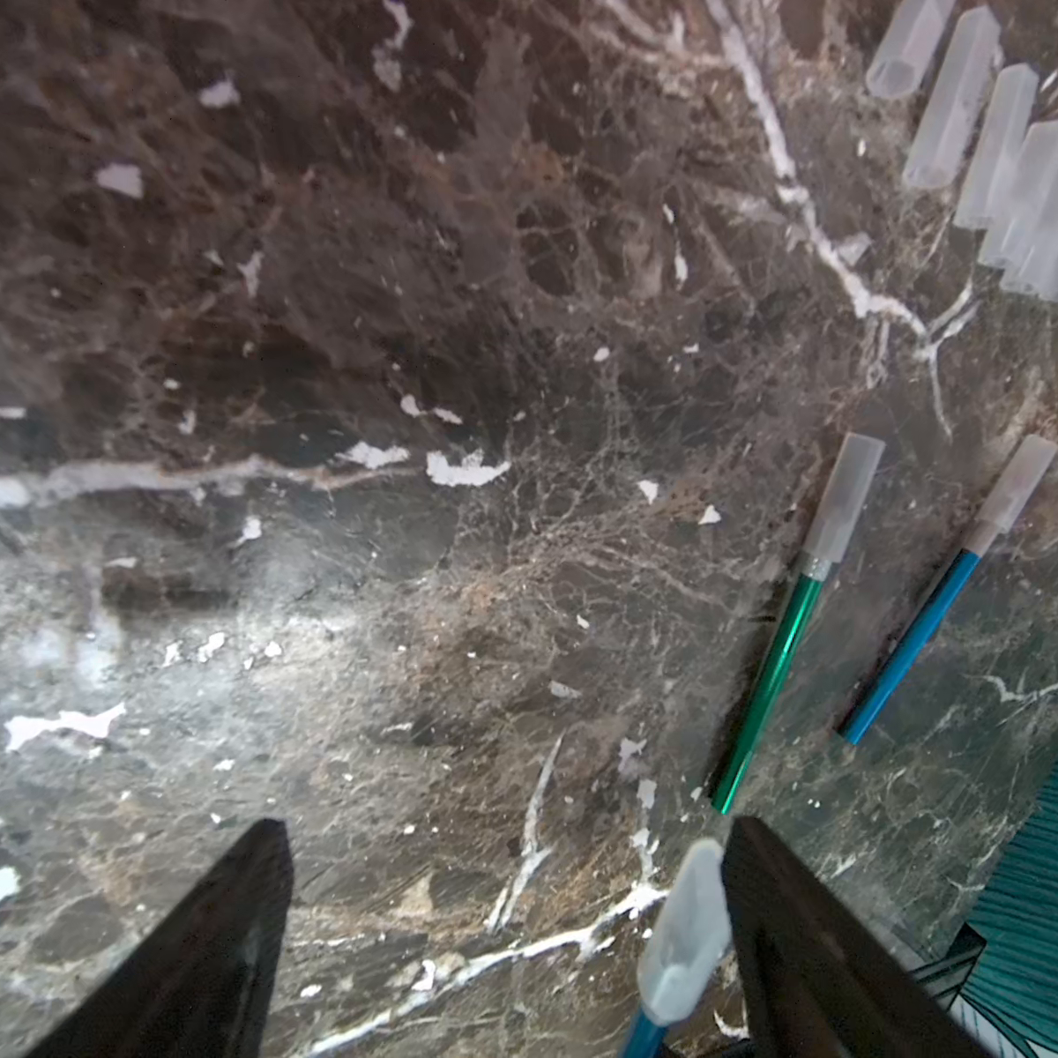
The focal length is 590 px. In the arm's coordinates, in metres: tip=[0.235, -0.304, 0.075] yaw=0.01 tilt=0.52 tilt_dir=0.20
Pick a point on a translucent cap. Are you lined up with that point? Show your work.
Translucent cap: at (861, 450)
Spot straight below the gripper: (381, 651)
Error right in the picture: about 0.162 m
Error up in the picture: about 0.027 m
Picture right, in the arm's axes = (cos(yaw), sin(yaw)) = (cos(0.01), sin(0.01)) = (1.000, 0.010)
Picture up, in the arm's axes = (-sin(yaw), cos(yaw)) = (-0.010, 1.000)
Move = error right * picture right + error up * picture up = 0.162 * (1.000, 0.010) + 0.027 * (-0.010, 1.000) = (0.162, 0.029) m
Goal = tip + move = (0.235, -0.304) + (0.162, 0.029) = (0.397, -0.275) m
Length of the move = sqrt(0.162^2 + 0.029^2) = 0.165 m
Lined up (within 0.02 m)? 0.165 >= 0.02, so no
